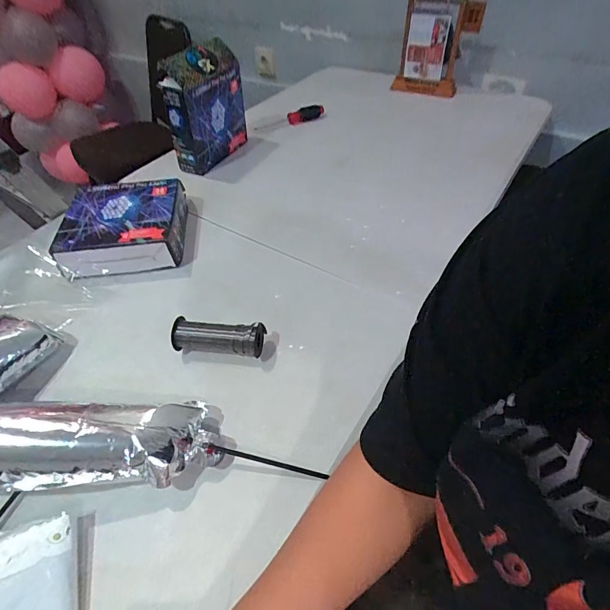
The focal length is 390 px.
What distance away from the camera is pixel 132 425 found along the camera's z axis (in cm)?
41.3

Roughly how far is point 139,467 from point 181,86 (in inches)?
27.12

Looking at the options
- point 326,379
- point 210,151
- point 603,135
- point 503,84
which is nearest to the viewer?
point 603,135

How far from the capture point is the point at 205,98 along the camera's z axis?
0.790 metres

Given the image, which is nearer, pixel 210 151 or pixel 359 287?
pixel 359 287

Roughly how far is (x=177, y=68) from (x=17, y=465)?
698mm

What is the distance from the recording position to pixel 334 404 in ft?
1.619

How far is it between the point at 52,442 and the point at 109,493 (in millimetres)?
83

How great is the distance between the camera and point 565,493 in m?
0.174

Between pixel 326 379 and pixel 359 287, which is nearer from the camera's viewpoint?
pixel 326 379

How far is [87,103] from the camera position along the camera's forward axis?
6.261 ft

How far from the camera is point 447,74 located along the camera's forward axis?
103.0 cm

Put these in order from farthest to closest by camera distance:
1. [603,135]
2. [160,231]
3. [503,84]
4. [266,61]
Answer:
[266,61] → [503,84] → [160,231] → [603,135]

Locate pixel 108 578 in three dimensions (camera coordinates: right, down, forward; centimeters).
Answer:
(-19.1, 26.6, 37.6)

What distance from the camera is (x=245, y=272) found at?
65.1cm

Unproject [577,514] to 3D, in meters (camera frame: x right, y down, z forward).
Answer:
(0.120, 0.092, 0.170)

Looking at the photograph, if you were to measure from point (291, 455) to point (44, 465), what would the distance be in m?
0.259

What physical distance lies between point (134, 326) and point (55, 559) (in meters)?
0.307

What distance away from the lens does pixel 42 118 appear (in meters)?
1.896

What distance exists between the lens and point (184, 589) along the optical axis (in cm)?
37.3

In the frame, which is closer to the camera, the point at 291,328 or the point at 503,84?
the point at 291,328

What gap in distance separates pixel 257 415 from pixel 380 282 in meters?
0.290

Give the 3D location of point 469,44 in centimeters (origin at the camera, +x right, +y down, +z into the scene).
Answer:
(40.3, -63.9, 94.8)
